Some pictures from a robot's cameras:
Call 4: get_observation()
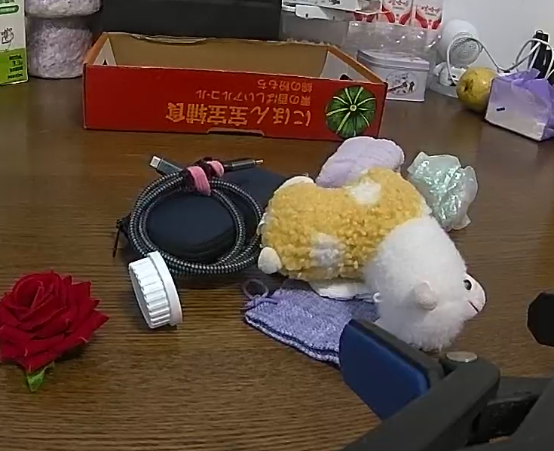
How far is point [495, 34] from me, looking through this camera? The z-distance from the camera to point [495, 34] is 96.3 cm.
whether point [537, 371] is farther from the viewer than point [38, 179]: No.
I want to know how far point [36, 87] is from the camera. By my estimate, point [36, 87] is 68.1 cm from the camera.
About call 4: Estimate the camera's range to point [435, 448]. The depth at point [435, 448] is 7.7 cm.
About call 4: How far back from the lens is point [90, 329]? The camera sees point [90, 329] at a depth of 25.3 cm.
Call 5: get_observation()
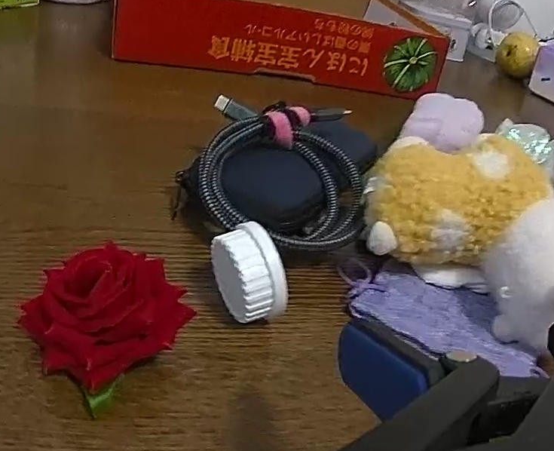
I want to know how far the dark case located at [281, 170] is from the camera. The camera sees the dark case located at [281, 170] at a depth of 29.6 cm.
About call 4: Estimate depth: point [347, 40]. Looking through the camera, point [347, 40] is about 85.9 cm away.
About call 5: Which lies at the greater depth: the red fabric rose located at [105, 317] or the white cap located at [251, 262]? From the camera's viewpoint, the farther of the red fabric rose located at [105, 317] and the white cap located at [251, 262] is the white cap.
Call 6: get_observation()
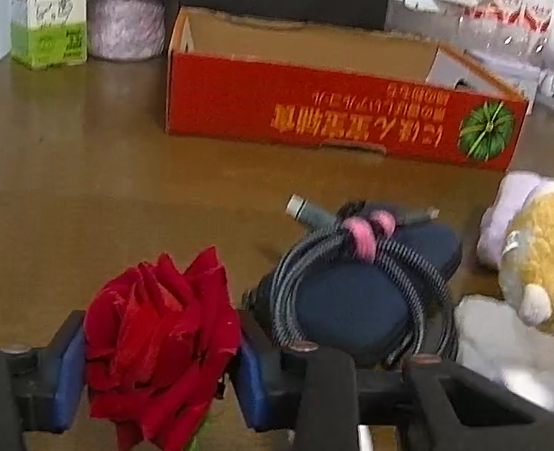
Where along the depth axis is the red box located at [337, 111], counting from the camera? From the lens, the red box located at [337, 111] is about 45.3 cm away.
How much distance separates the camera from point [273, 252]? Point [273, 252] is at a depth of 32.3 cm.
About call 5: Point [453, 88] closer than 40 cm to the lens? No.
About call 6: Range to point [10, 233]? Relative to the camera, point [10, 233] sits at a depth of 29.3 cm.
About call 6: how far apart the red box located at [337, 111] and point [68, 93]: The red box located at [337, 111] and point [68, 93] are 25.8 cm apart.
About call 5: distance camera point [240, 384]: Measured from the camera, point [240, 384] is 20.4 cm away.
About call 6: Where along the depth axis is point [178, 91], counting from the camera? The distance from the camera to point [178, 91] comes out to 43.0 cm.
